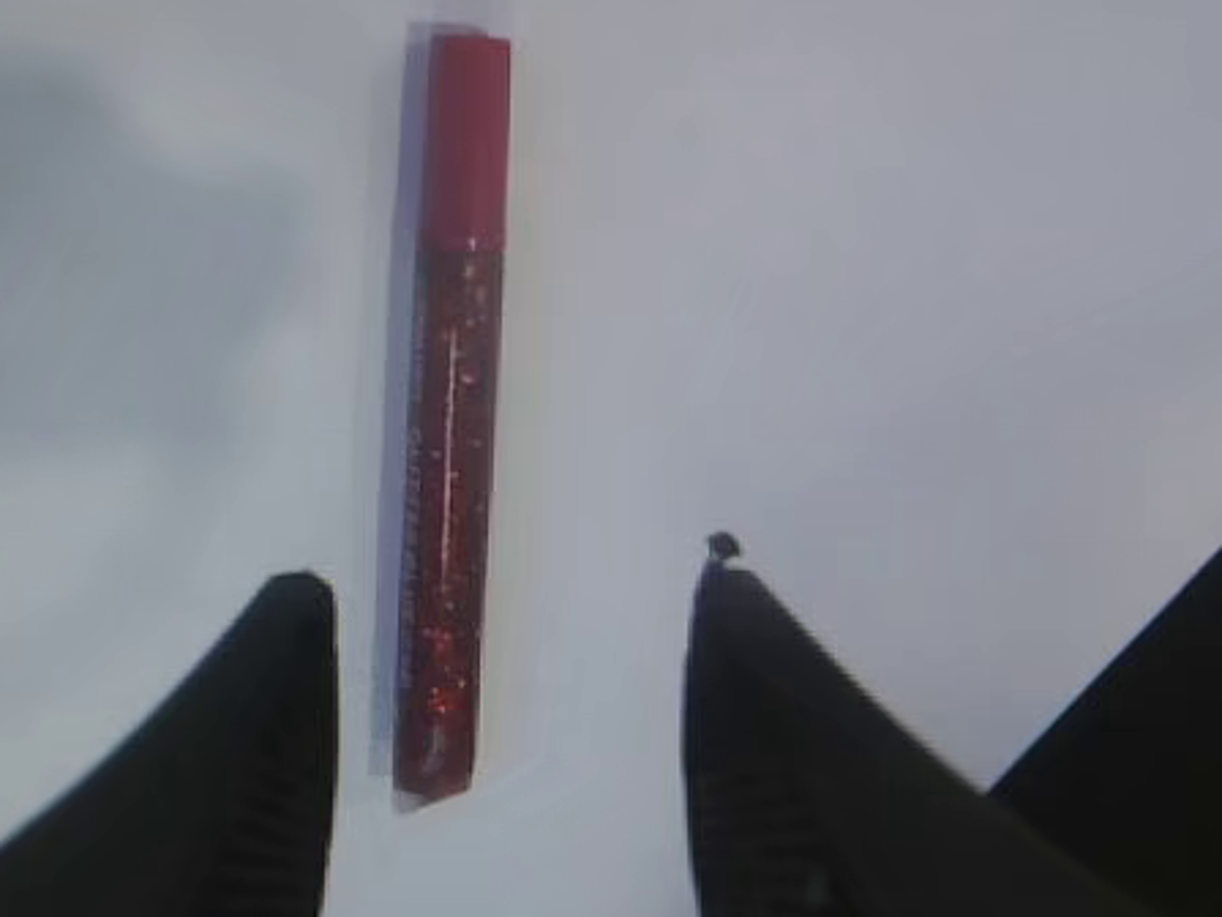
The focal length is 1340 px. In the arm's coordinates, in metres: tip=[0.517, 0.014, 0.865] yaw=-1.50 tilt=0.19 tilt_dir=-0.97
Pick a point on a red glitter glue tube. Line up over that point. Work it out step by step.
Red glitter glue tube: at (448, 489)
Spot straight below the gripper: (412, 358)
Gap right in the image ≈ 0.005 m
Gap up in the image ≈ -0.021 m
Image right, in the arm's axes = (cos(yaw), sin(yaw)) = (cos(-1.50), sin(-1.50)) = (0.071, -0.997)
Image up, in the arm's axes = (-sin(yaw), cos(yaw)) = (0.997, 0.071)
Move = gap right × image right + gap up × image up = 0.005 × (0.071, -0.997) + (-0.021) × (0.997, 0.071) = (-0.021, -0.006) m
Goal = tip + move = (0.517, 0.014) + (-0.021, -0.006) = (0.496, 0.008) m
Length of the move = √((-0.021)² + (-0.006)²) = 0.022 m
Lined up to begin with (within 0.02 m)? 0.022 ≥ 0.02, so no
